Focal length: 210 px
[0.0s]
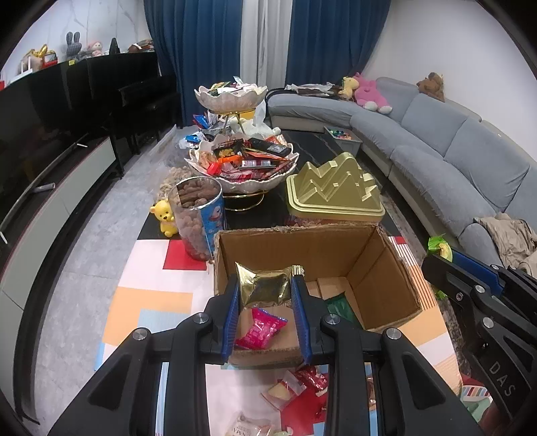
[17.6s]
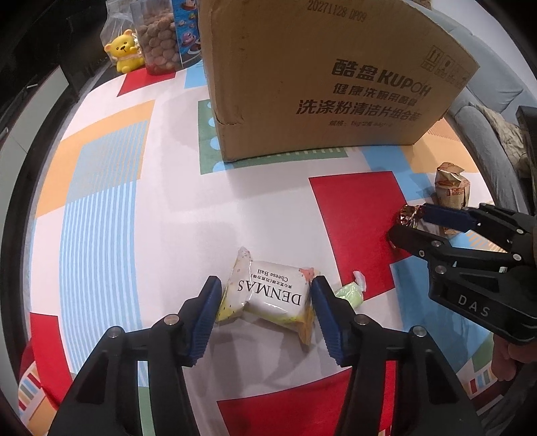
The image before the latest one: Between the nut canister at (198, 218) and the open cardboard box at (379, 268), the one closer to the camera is the open cardboard box.
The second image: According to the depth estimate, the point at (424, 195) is 0.174 meters from the camera.
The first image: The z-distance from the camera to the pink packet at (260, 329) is 0.273 meters.
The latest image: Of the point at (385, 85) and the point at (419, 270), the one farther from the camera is the point at (419, 270).
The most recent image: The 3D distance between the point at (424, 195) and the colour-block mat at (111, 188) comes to 0.315 meters.
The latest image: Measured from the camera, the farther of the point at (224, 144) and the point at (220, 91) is the point at (224, 144).
